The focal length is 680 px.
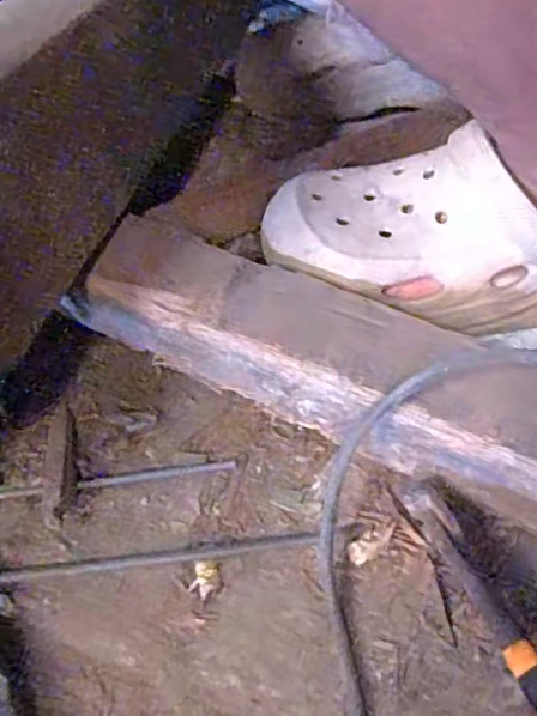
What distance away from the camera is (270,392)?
396mm

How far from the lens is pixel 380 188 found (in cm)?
43.9

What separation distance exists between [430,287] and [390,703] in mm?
236

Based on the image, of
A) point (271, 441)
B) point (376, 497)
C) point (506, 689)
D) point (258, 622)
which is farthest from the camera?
point (271, 441)

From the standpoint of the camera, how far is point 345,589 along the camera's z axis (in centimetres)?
33.8

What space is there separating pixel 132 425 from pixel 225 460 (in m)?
0.065

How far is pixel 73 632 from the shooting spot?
0.335m

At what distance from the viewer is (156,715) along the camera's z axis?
1.012 feet

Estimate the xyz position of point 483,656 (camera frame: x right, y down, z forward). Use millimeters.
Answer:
(98, 136, 311)

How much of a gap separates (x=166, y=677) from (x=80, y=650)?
4.4 cm

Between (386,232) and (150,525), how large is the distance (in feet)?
0.739

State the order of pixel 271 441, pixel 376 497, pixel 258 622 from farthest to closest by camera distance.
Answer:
1. pixel 271 441
2. pixel 376 497
3. pixel 258 622

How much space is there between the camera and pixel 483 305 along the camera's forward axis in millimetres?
430

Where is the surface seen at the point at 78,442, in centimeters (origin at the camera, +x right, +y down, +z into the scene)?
(-11.2, 5.0, 40.8)

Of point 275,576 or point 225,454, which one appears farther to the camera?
point 225,454

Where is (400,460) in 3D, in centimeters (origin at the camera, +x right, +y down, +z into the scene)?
(7.2, 5.5, 36.8)

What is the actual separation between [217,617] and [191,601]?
16 millimetres

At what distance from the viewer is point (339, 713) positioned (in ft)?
0.976

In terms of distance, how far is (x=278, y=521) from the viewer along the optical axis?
14.60 inches

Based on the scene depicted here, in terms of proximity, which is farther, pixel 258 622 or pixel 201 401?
pixel 201 401

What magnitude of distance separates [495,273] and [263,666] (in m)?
0.263

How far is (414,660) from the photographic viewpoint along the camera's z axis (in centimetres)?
31.3

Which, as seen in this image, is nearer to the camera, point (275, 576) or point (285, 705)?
point (285, 705)
